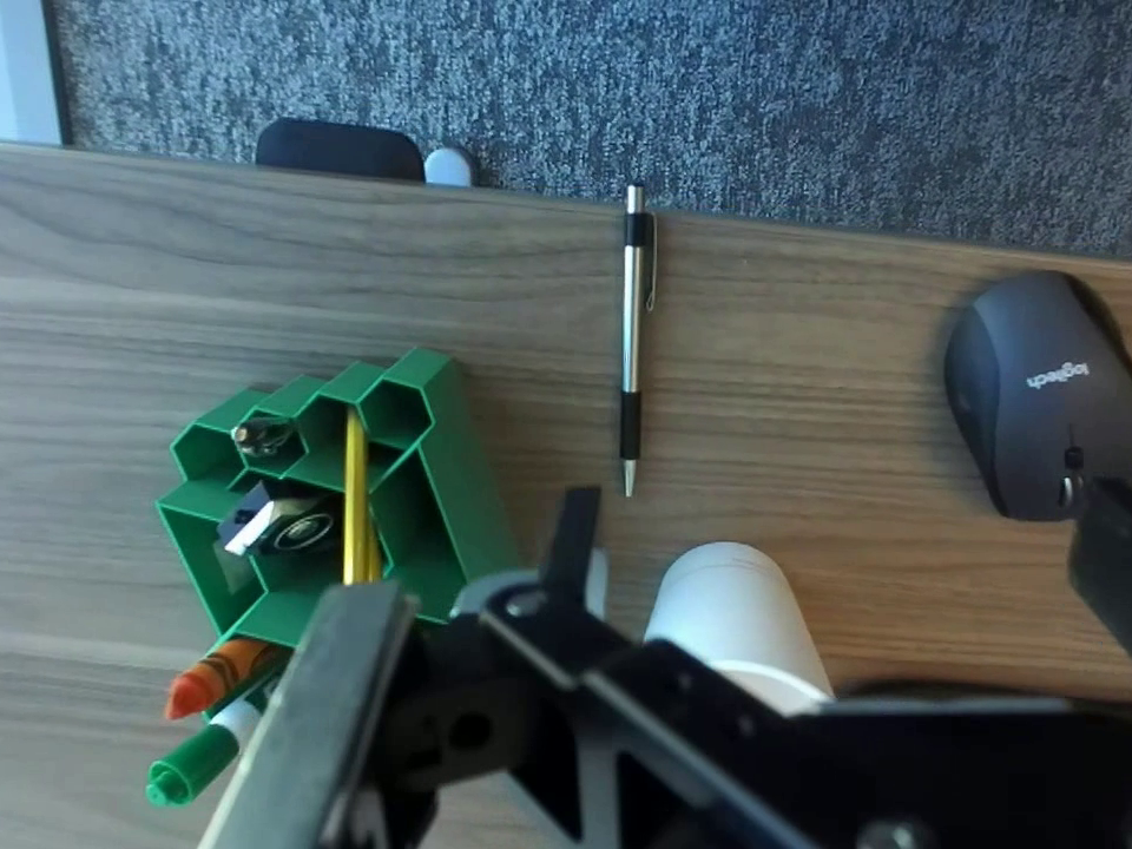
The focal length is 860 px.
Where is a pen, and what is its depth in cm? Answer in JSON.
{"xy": [632, 331], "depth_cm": 33.8}
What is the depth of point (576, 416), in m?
0.356
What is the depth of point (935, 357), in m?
0.343
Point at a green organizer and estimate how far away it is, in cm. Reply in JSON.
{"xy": [469, 506], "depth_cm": 33.2}
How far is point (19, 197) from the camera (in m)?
0.331
